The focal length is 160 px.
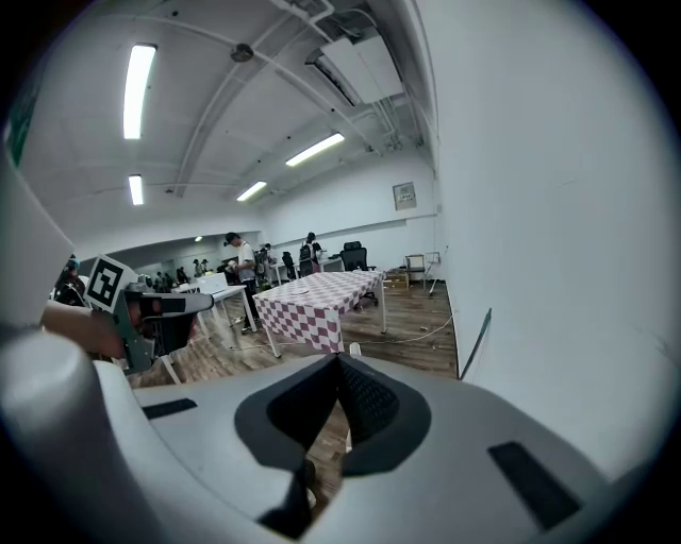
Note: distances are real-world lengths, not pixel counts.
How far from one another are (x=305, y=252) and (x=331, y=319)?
8.408ft

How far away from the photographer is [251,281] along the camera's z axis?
2.336 m

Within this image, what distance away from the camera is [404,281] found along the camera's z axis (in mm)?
3299

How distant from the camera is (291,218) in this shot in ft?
15.989

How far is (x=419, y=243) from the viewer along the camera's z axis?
323.9cm

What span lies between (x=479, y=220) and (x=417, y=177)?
116.80 inches

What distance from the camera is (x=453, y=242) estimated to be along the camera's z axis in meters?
1.640

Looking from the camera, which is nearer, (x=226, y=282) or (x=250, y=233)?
(x=226, y=282)

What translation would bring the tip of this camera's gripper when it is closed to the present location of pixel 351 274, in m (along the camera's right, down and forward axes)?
(0.147, -0.068, 1.683)

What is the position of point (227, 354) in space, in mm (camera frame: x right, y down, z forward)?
(-1457, 1021, 1723)

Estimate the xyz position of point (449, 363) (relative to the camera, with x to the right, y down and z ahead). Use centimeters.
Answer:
(96.0, 76.6, 113.4)

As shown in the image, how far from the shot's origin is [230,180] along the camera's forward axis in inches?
137.30

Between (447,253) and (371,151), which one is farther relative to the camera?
(371,151)

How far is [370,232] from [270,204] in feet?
12.497

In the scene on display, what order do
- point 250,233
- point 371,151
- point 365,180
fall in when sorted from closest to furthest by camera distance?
point 371,151 → point 365,180 → point 250,233

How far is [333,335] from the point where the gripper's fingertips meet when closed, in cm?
89.8

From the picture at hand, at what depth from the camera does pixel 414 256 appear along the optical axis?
317.2 cm

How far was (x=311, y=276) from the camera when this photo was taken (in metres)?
2.010

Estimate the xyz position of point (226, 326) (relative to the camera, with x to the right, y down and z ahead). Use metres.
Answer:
(-2.108, 0.946, 2.568)

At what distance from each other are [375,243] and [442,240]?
150.9 centimetres

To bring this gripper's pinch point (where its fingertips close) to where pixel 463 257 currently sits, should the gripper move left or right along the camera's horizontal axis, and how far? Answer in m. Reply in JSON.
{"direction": "right", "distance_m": 1.061}

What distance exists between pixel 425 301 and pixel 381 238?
71.92 inches

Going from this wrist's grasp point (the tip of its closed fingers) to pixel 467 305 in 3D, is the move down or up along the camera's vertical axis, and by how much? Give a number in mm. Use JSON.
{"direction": "down", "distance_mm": 166}

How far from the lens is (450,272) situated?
6.832 feet

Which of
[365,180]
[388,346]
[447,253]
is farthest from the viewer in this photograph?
[365,180]

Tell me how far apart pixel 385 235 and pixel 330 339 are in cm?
315.3

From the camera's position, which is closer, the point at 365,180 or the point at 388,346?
the point at 388,346
